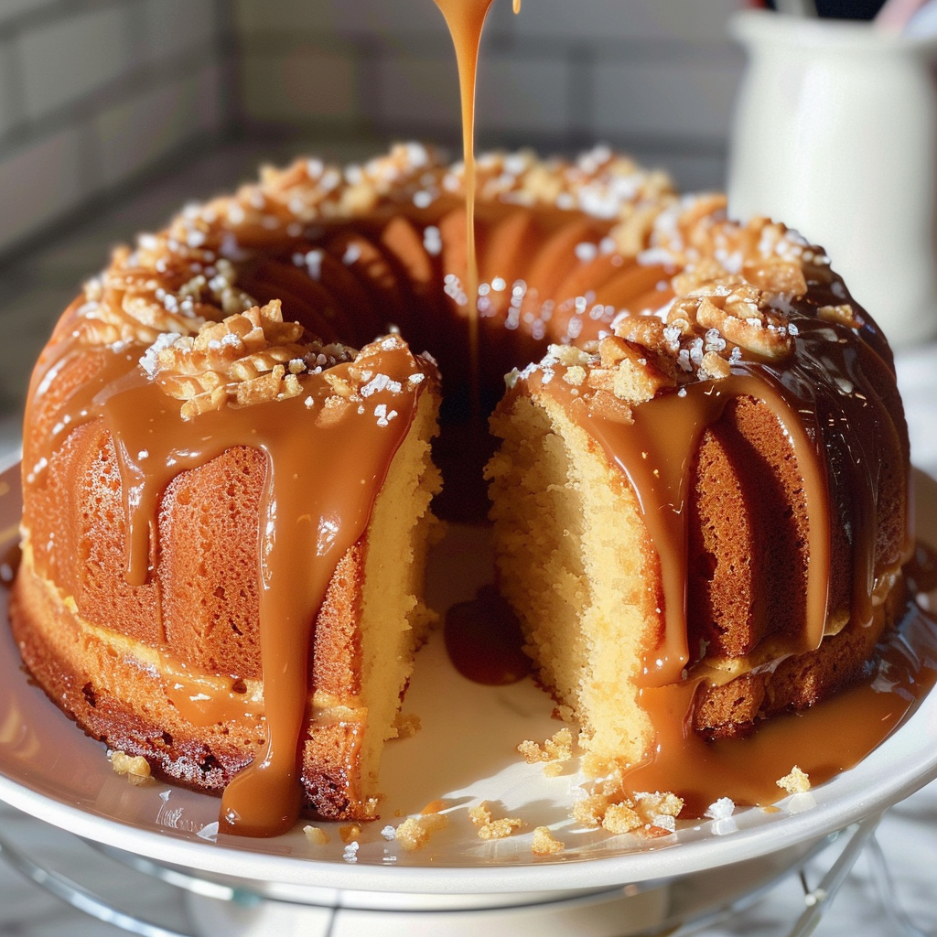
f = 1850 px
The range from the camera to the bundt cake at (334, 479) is 48.1 cm.
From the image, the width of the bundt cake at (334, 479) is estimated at 24.5 cm.
